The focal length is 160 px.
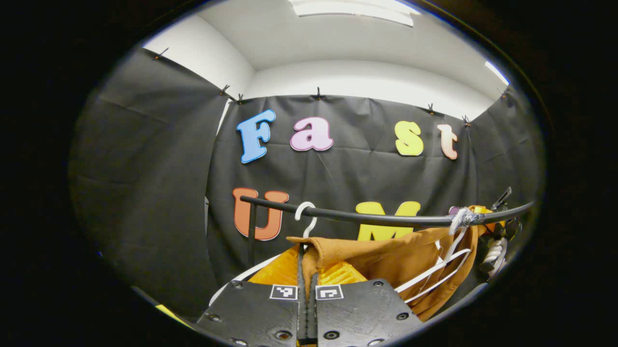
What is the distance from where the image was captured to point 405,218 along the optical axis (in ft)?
0.519

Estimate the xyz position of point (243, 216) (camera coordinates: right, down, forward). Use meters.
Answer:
(-0.322, 0.208, 0.655)

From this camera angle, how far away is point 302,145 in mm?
715

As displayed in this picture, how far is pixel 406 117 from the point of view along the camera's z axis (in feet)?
2.255

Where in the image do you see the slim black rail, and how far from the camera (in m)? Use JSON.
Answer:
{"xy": [386, 219], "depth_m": 0.172}

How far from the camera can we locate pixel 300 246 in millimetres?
124

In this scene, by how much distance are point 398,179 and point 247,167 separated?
2.350 ft

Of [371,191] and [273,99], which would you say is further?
[273,99]

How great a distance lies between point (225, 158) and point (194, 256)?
0.635 m

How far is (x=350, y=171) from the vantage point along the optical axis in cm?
66.9

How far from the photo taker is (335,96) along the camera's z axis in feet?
2.587

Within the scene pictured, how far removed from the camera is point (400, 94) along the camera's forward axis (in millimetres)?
1069

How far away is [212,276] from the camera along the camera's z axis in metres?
0.567

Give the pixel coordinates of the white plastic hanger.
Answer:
(314, 221)

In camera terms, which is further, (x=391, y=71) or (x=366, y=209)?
(x=391, y=71)

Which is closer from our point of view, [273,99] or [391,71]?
[273,99]

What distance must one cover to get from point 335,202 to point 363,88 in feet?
4.030

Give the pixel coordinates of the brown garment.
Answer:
[386, 256]

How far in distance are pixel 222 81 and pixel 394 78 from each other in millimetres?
1782

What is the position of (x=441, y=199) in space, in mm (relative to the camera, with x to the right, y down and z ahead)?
(656, 130, 580)
